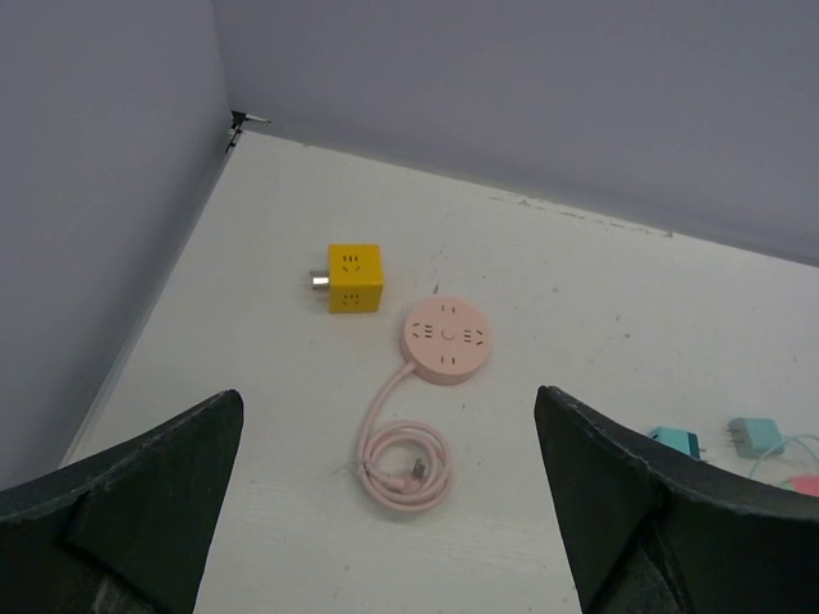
Lateral shift needed to align the end effector with the small grey plug, in inches? Format: JSON Count left as positive.
Answer: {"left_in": 4.2}
Quick one: is the yellow cube socket at (355, 278) leftward of the tool tip? Format: JSON
Answer: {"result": true}
Side offset from my fingertips to the round pink socket at (445, 340), in inches? Format: JSON Use signs: + is left.
Answer: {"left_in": -1.6}
Determine if the end effector, advanced 14 inches along its pointing direction, would still be short of the round pink socket at (445, 340). Format: JSON
Answer: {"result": false}
What advance is still needed to bring the fingertips level with the yellow cube socket at (355, 278), in inches? Format: JSON
Answer: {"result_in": 12.2}
